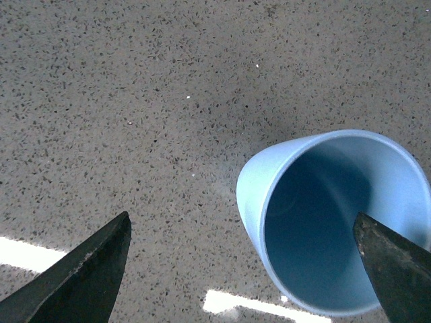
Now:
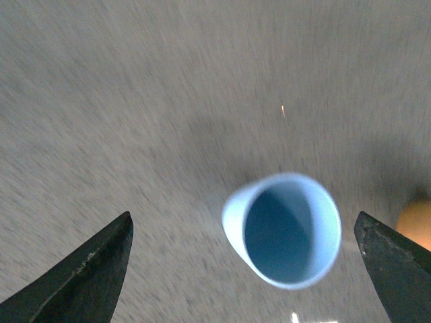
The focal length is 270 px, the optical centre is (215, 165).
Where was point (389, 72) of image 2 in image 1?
out of view
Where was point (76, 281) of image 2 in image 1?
on the gripper
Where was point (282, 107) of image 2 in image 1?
out of view
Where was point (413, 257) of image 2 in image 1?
on the gripper
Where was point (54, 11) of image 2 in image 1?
out of view
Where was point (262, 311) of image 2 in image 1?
out of view
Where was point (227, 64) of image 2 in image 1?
out of view
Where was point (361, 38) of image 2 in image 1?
out of view
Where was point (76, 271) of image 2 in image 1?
on the gripper
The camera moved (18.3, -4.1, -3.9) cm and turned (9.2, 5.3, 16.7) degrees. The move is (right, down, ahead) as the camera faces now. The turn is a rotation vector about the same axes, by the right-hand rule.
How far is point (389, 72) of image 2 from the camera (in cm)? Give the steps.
In image 1: out of view, so can't triangulate
Depth: about 38.1 cm
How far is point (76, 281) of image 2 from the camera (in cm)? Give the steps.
In image 1: it moves with the camera, so can't triangulate
Depth: about 6.7 cm
